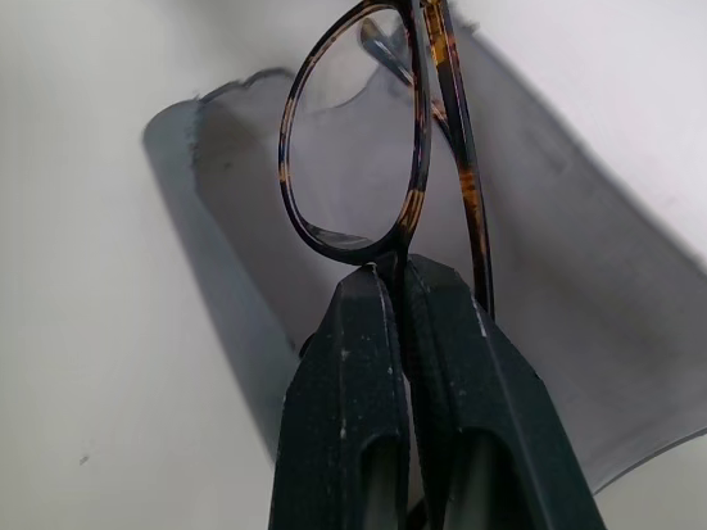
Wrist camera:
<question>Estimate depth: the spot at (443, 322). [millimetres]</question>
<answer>Around 71 mm.</answer>
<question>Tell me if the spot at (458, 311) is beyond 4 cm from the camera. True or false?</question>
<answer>true</answer>
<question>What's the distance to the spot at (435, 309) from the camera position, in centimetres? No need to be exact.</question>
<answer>About 7 cm from the camera.</answer>
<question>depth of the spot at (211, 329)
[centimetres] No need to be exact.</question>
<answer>I'd estimate 14 cm.</answer>
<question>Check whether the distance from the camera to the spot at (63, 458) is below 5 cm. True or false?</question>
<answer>false</answer>
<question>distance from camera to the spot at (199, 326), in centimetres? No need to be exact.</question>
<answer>It's roughly 14 cm from the lens.</answer>
